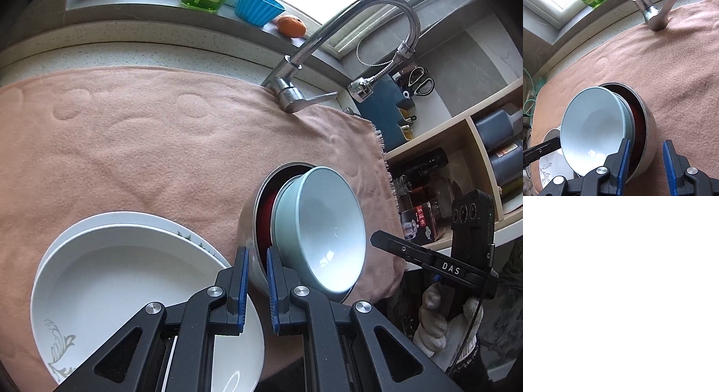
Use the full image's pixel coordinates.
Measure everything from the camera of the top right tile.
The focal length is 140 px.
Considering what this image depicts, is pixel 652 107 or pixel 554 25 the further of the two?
pixel 554 25

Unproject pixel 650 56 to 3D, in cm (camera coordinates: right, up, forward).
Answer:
(5.5, 8.0, 26.2)

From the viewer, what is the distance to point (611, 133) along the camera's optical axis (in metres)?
0.17

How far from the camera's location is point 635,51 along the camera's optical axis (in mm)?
289

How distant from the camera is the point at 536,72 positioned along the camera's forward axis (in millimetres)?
728

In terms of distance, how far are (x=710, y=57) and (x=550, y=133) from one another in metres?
0.36

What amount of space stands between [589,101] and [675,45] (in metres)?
0.18

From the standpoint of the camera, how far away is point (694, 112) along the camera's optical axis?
182mm

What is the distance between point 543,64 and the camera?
2.226ft

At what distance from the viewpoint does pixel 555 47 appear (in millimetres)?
577

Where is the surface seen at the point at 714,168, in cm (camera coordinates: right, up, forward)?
(11.7, -9.1, 14.0)

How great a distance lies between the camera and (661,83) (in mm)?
228

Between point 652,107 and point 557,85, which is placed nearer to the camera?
point 652,107

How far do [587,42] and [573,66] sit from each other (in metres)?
0.15

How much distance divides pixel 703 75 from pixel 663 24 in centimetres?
13.8

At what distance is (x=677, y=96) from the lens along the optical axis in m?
0.20

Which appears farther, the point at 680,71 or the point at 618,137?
the point at 680,71
